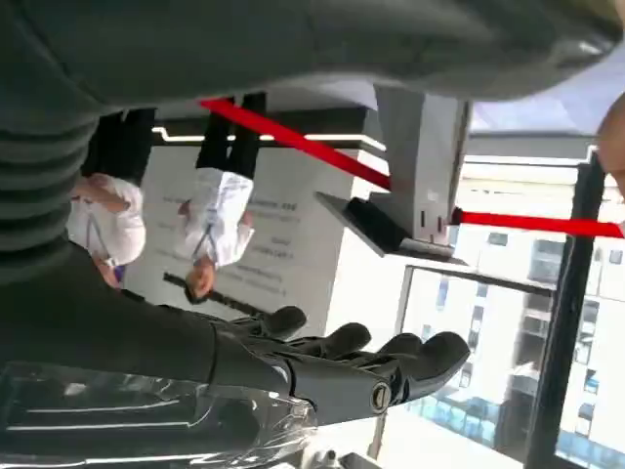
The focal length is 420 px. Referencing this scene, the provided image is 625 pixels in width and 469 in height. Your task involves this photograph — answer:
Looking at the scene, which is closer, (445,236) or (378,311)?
(445,236)

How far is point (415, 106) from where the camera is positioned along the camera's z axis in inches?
45.15

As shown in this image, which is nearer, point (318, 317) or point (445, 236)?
point (445, 236)

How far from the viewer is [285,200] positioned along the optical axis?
10.915 ft

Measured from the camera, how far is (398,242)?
1056 millimetres

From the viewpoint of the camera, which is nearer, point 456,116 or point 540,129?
point 456,116

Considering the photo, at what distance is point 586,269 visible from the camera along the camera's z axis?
268.6 cm

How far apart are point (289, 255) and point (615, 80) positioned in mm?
2272

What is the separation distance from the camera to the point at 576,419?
2677 mm

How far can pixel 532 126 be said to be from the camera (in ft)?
8.77

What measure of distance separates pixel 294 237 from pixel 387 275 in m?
0.83

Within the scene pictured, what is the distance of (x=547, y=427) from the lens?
8.734ft

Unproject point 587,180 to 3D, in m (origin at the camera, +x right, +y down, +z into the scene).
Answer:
(1.972, -0.391, 2.853)

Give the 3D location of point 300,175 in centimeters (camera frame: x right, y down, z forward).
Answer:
(-8.6, -45.3, 326.8)

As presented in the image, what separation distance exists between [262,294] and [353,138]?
137.1 cm

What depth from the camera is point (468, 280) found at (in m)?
3.41

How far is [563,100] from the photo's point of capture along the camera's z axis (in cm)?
222.7

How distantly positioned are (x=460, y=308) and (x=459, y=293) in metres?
0.12

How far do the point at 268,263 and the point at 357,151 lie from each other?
1.10 m

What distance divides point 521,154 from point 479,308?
1.25 meters

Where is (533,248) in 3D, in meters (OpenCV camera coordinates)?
(1.711, 0.109, 3.120)
